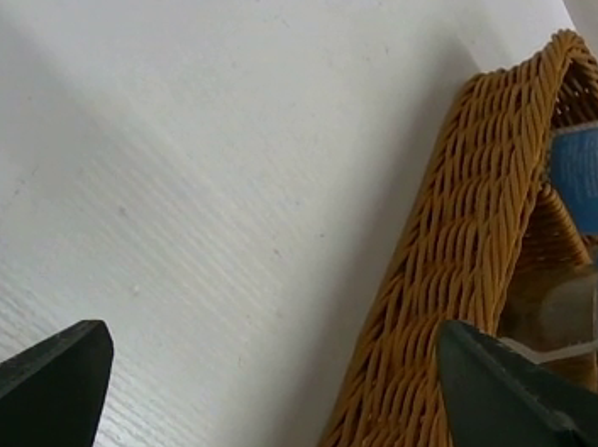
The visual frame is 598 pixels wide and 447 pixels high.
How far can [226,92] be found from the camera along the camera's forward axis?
24.7 cm

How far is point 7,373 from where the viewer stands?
0.106 m

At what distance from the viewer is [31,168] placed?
0.609 ft

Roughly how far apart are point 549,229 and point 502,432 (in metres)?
0.231

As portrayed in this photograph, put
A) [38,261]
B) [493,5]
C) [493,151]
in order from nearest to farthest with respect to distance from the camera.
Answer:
[38,261] < [493,151] < [493,5]

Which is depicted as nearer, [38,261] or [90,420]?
[90,420]

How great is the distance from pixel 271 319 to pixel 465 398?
0.421ft

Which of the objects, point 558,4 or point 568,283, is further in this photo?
point 558,4

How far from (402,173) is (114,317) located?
17.5 cm

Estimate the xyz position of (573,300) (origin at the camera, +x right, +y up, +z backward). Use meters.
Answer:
(0.103, -0.029, -0.245)

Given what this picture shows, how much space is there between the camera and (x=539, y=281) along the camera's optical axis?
264 mm

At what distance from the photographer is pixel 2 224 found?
17.7 cm

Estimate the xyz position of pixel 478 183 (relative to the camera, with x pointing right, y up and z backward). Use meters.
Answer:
(0.083, 0.018, -0.307)

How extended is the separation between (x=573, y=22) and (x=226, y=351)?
503mm

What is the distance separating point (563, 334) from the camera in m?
0.243

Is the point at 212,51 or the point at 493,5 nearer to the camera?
the point at 212,51

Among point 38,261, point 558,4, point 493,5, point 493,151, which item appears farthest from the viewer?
point 558,4

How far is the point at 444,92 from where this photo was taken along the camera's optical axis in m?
0.371

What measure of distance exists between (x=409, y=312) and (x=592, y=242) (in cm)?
16.8

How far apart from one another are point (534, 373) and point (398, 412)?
0.138 meters

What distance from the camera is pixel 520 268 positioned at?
13.20 inches

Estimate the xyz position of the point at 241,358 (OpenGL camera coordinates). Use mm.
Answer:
(-20, -47, -230)

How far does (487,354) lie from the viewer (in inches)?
4.50
